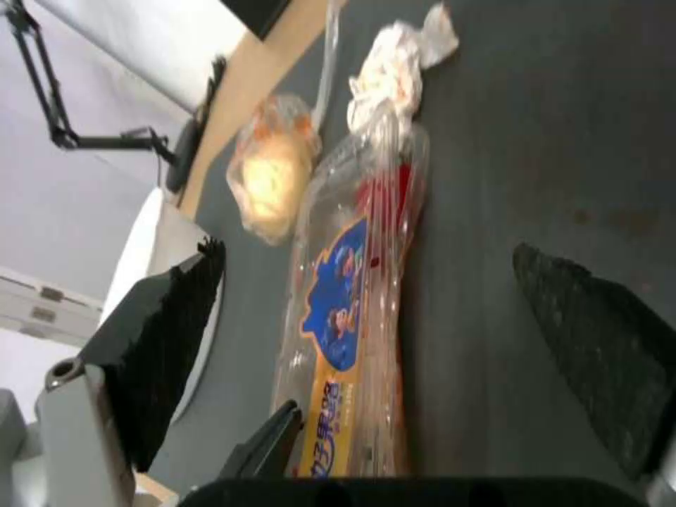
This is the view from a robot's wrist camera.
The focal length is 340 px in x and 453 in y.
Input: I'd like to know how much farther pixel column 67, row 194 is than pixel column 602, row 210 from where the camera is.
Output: About 908mm further away.
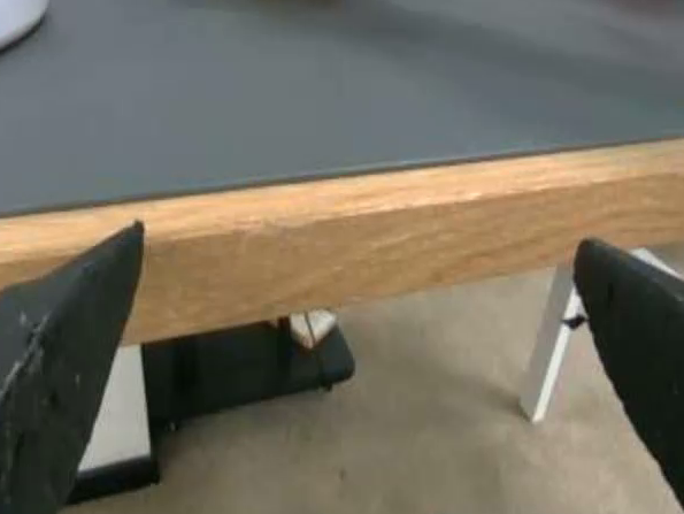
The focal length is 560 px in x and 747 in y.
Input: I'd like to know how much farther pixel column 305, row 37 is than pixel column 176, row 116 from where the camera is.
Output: About 76mm further away.
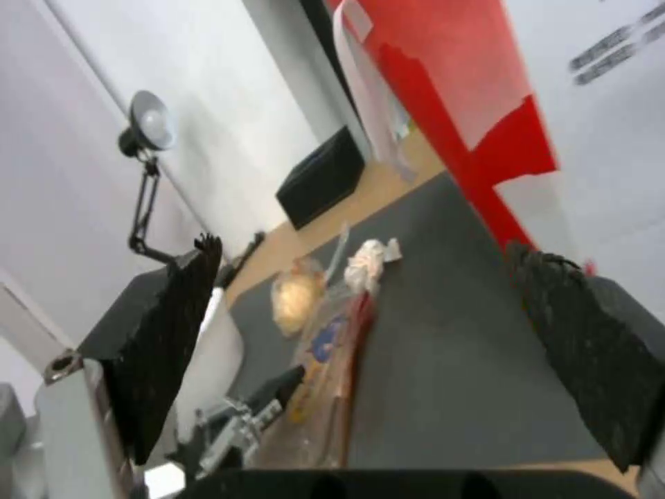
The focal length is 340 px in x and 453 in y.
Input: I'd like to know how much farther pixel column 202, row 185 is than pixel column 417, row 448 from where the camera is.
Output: About 847mm further away.
